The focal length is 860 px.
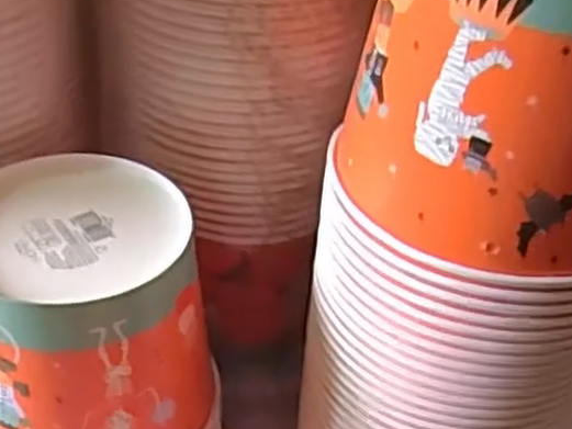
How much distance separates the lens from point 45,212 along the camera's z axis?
0.475 meters

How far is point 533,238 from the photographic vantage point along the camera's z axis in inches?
14.62

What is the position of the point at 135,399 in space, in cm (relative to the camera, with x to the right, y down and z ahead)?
(-8.1, 10.0, 45.0)

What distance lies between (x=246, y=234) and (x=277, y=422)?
0.158m

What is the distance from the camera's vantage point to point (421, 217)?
38.3cm

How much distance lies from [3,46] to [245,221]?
0.573 feet

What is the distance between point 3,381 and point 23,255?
0.220ft

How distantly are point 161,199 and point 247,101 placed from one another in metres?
0.077

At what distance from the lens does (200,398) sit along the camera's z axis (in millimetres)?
505

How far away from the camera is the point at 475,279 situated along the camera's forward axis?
1.264 feet

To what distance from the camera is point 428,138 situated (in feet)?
1.205

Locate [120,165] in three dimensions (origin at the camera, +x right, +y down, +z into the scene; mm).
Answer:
(-96, -27, 496)

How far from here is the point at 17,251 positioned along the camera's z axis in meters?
0.448

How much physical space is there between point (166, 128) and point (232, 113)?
0.042 m

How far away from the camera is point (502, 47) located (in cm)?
33.7

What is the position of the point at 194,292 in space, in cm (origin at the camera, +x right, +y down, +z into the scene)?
(-5.0, 4.3, 46.2)

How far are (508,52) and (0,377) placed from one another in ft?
0.950

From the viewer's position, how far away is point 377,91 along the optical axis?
0.389 m

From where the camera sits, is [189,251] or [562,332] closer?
[562,332]
